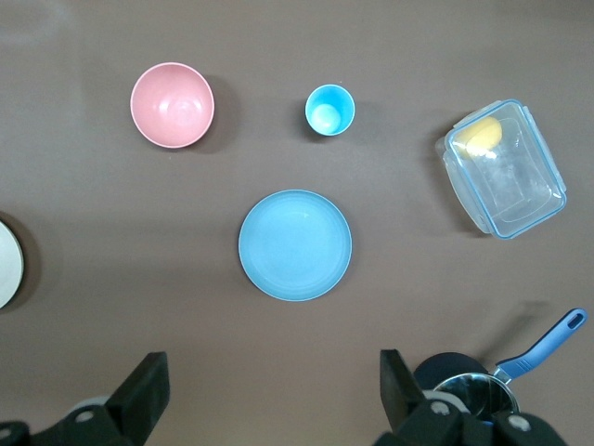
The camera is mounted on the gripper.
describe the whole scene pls Several kitchen items are spread out on a plain grey-brown surface, seen from above. There's a pink bowl, a blue cup, a blue plate, a clear lidded container, a small pan and part of a white round item at the left edge. Dark gripper parts show along the bottom.
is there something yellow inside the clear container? Yes, there's a yellow item visible in one end of it.
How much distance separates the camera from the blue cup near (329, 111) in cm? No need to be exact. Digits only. 62
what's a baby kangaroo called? A joey
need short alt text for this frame Overhead view of colorful dishes, a clear food container and a small pan on a grey-brown surface, with gripper fingers at the bottom.
